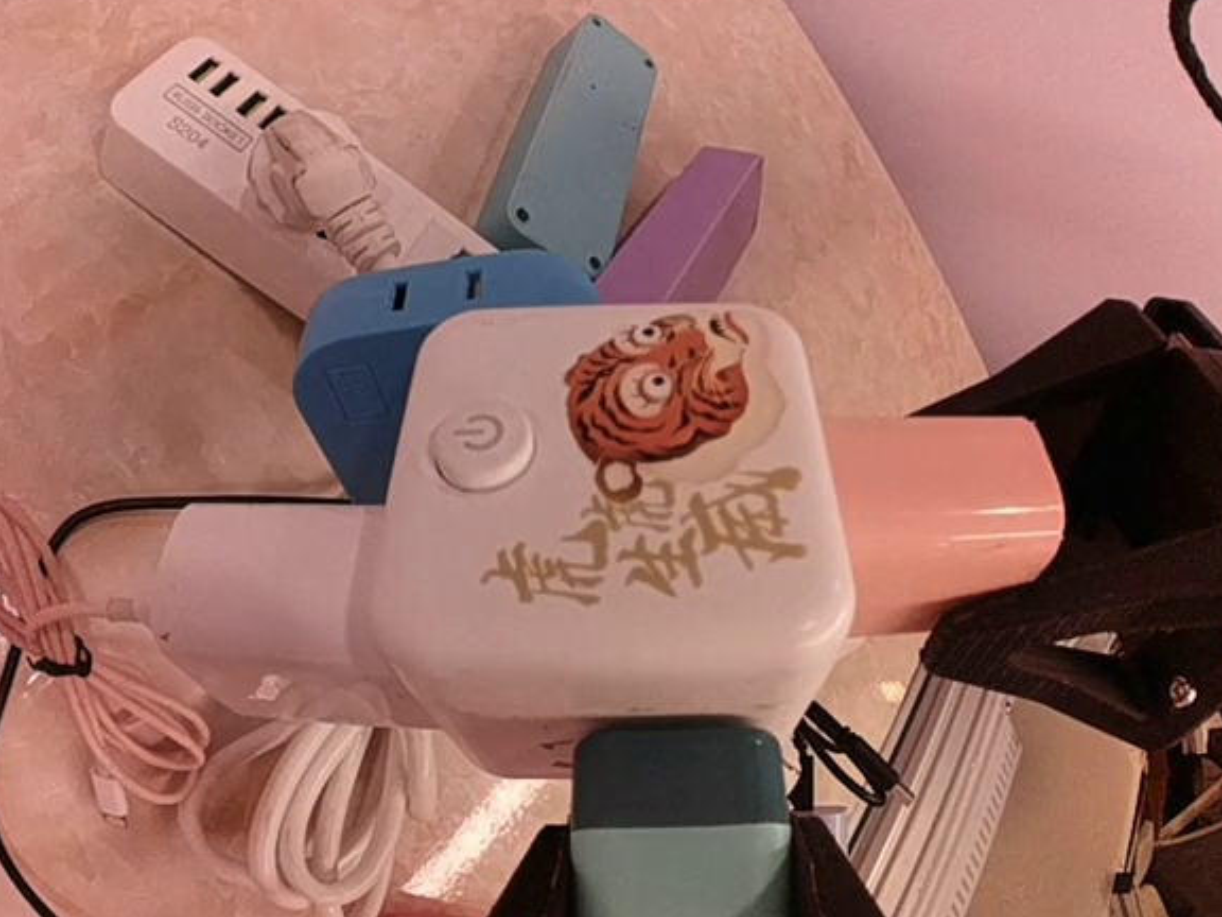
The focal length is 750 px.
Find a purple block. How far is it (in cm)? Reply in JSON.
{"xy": [682, 253], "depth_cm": 29.2}
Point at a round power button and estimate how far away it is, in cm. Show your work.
Position in the image: (484, 440)
Endpoints: (439, 468), (528, 424)
Size in pixels = sqrt((528 - 439)^2 + (468 - 424)^2) = 99 px
Physical size: about 1.2 cm
Depth = focal length * physical size / size in pixels = 750 * 1.2 / 99 = 9.1 cm
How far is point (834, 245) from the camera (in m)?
0.504
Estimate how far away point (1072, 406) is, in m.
0.146
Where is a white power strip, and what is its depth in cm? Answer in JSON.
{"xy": [187, 122], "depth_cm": 17.7}
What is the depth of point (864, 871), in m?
0.375
